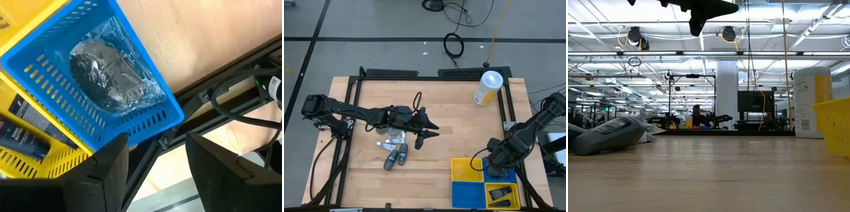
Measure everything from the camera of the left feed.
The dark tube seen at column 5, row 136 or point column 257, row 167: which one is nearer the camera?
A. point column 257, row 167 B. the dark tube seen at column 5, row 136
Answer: A. point column 257, row 167
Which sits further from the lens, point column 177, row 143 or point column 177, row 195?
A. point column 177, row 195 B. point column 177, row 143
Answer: A. point column 177, row 195
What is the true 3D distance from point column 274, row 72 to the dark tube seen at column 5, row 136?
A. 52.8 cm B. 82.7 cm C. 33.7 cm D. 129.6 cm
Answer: C. 33.7 cm
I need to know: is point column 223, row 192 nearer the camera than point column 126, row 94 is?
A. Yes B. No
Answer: A. Yes
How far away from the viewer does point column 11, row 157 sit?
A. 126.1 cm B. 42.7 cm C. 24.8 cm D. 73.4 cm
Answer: C. 24.8 cm
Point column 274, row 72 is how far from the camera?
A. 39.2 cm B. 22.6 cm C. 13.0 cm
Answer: B. 22.6 cm
